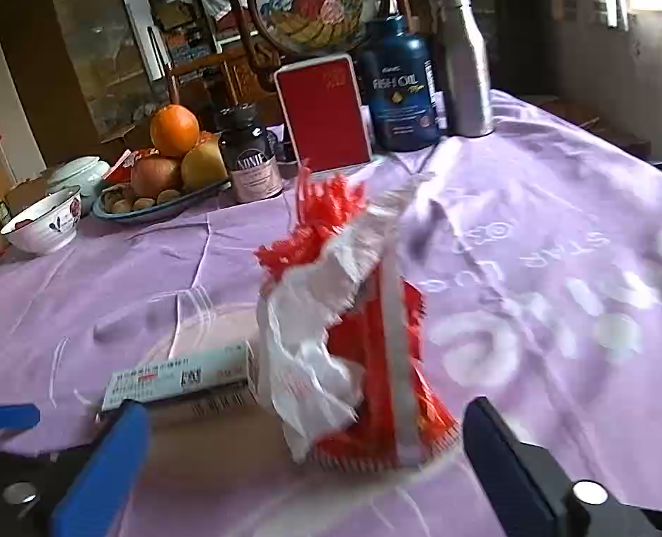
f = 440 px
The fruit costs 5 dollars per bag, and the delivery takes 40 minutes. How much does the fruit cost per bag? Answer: The fruit costs 5 dollars per bag.
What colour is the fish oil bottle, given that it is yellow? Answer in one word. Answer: Blue
distance camera the spot at pixel (x=537, y=61)
(in feet) Digits only. Answer: 4.9
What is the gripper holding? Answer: Nothing, its jaws are open
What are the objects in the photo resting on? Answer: A table with a purple cloth
Report the depth value at the red packet at (x=375, y=370). (in feet) Digits only. Answer: 0.6
Estimate how far from the lens the spot at pixel (x=371, y=257) is. (in feet) Digits only. Answer: 0.6
